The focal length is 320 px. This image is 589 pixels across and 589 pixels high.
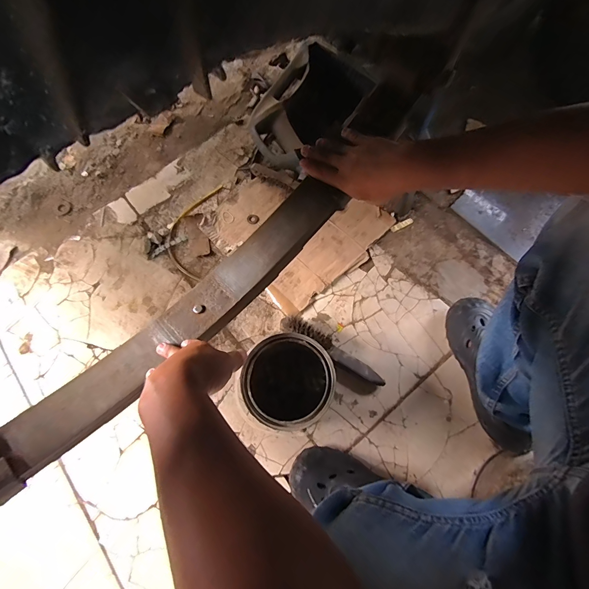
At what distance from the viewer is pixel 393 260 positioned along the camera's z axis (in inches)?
29.49

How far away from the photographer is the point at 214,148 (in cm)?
84.5

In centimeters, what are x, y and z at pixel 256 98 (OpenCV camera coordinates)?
(-10.8, -55.7, 90.4)

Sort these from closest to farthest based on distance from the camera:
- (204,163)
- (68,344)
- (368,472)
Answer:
(368,472) < (68,344) < (204,163)

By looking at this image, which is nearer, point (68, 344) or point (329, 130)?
point (68, 344)

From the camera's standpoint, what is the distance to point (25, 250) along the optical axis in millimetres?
771

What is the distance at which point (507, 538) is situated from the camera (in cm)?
26.6

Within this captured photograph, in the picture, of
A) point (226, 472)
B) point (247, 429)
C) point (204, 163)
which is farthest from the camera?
point (204, 163)

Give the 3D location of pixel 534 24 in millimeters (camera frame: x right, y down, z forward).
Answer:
(557, -627, 740)

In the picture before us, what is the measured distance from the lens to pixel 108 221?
79.1 centimetres

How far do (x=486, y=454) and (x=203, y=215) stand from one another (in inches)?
30.27

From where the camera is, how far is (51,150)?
156 mm

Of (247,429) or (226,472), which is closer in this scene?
(226,472)

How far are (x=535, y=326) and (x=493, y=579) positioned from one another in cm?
24.9

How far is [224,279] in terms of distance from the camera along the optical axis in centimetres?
46.1

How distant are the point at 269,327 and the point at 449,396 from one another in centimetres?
38.6

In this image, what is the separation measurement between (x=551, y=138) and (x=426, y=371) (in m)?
0.47

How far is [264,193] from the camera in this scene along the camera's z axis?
0.80 meters

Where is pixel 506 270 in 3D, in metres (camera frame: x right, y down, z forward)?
(0.474, -0.053, 0.712)

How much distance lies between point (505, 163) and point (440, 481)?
1.740 ft

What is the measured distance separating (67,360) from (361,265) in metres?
0.68

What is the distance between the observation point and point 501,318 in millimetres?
493

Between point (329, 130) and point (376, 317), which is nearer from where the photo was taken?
point (376, 317)
